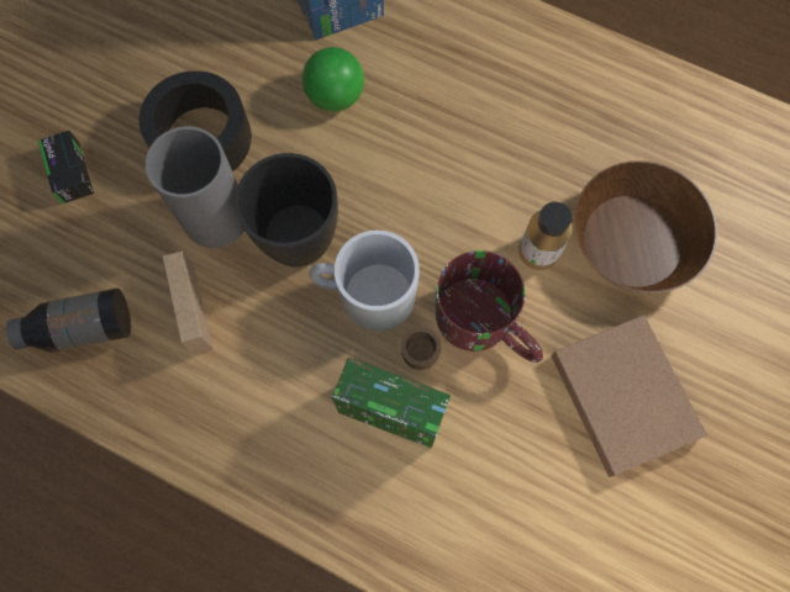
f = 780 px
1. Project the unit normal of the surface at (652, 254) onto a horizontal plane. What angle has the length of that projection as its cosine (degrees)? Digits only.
90
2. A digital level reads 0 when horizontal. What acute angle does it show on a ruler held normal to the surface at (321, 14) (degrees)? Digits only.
0
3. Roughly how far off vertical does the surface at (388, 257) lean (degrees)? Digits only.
2
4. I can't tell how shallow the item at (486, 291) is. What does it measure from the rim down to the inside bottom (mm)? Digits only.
73
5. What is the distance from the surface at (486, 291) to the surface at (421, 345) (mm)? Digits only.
88
